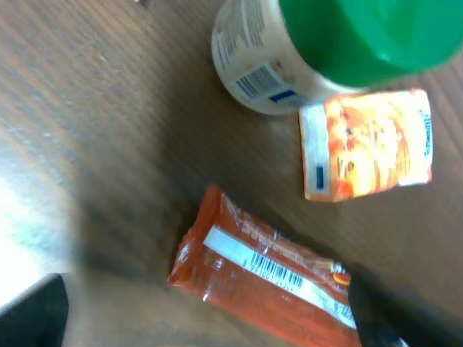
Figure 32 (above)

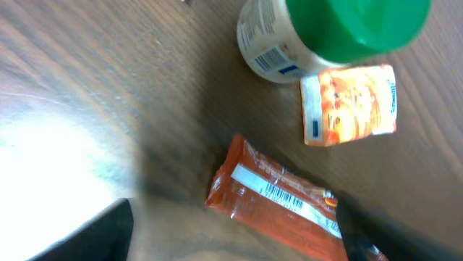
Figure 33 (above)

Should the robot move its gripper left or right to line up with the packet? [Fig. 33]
Right.
